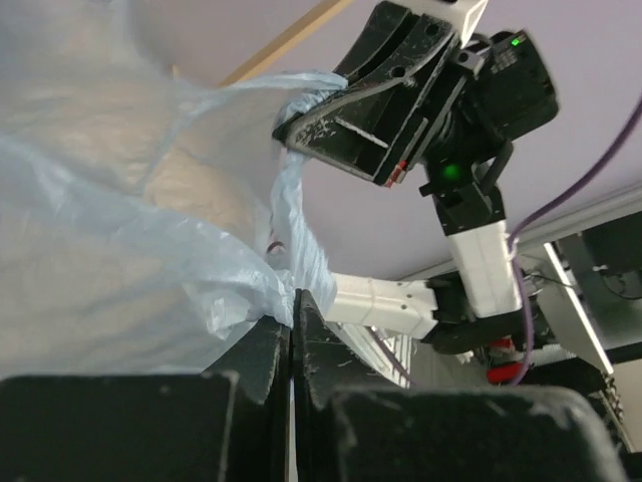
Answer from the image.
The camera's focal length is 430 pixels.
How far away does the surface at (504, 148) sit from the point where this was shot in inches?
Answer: 14.2 inches
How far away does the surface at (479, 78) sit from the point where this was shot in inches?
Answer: 12.6 inches
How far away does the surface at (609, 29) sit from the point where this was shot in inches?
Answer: 24.5 inches
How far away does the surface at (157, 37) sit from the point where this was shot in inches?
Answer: 28.1 inches
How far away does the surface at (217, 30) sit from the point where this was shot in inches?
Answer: 27.2 inches
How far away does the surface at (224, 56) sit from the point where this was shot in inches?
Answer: 28.1 inches
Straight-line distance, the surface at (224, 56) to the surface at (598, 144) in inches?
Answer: 24.6 inches
